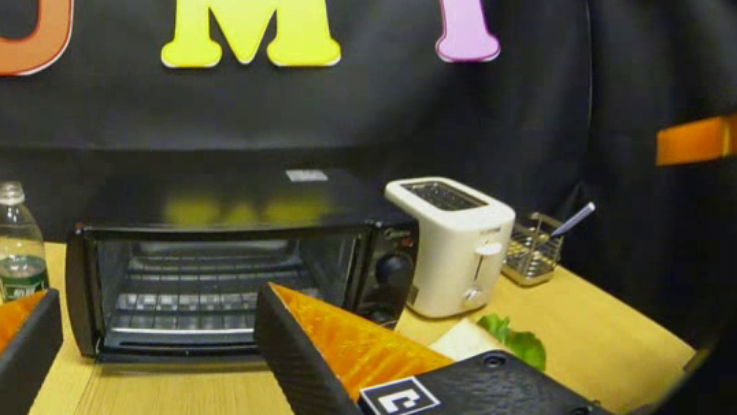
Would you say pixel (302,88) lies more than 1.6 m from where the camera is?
no
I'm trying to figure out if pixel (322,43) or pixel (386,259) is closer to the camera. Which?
Pixel (386,259) is closest.
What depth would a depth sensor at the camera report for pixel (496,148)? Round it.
Estimated at 0.94 m.
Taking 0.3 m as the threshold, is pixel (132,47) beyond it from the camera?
yes
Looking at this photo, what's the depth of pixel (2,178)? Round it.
Roughly 0.57 m from the viewpoint.
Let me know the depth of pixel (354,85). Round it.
It's 0.77 m away.
